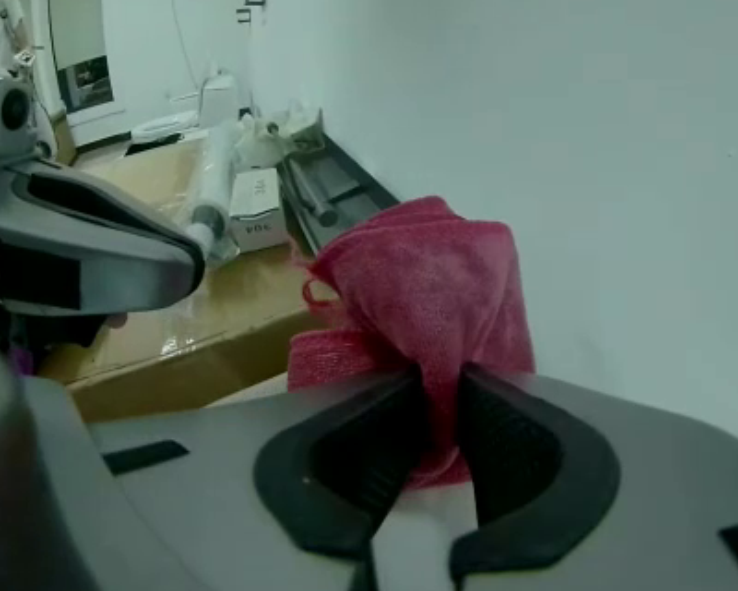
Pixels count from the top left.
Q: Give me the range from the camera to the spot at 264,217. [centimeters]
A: 30.2 cm
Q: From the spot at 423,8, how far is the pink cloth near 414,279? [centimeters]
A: 20.8 cm
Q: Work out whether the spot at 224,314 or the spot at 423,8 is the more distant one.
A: the spot at 224,314
